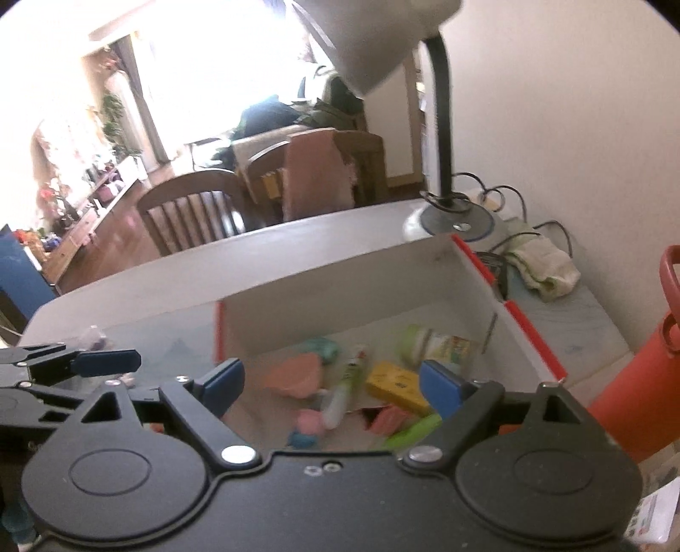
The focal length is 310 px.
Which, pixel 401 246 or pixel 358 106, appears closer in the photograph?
pixel 401 246

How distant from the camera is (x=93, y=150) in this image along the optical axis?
2.75 metres

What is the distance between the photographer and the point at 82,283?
7.120ft

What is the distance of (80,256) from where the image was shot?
2471 mm

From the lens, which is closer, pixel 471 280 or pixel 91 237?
pixel 471 280

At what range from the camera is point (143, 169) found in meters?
3.66

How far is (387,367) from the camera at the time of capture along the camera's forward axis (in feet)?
1.02

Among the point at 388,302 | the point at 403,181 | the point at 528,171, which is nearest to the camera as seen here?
the point at 388,302

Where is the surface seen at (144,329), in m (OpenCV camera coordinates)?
(-0.317, 0.066, 0.466)

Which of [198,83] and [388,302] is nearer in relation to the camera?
[388,302]

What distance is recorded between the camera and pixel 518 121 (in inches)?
18.69

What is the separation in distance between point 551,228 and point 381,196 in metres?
0.62

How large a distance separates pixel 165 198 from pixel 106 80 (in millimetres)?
4098

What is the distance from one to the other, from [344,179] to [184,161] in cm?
388.7

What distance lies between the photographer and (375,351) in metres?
0.36

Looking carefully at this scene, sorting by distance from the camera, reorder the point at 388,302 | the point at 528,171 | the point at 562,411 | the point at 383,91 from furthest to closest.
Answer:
the point at 383,91 → the point at 528,171 → the point at 388,302 → the point at 562,411

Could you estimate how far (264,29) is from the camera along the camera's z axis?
3.15m

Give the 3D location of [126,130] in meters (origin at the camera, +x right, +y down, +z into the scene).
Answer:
(-2.858, -2.213, 3.299)

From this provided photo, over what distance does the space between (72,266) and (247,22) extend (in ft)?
12.16

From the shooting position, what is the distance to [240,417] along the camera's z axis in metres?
0.27

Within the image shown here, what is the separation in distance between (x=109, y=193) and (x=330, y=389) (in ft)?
12.68

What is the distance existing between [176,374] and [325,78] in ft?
6.04

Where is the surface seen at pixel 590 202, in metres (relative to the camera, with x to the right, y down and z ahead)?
(0.403, -0.138, 0.362)
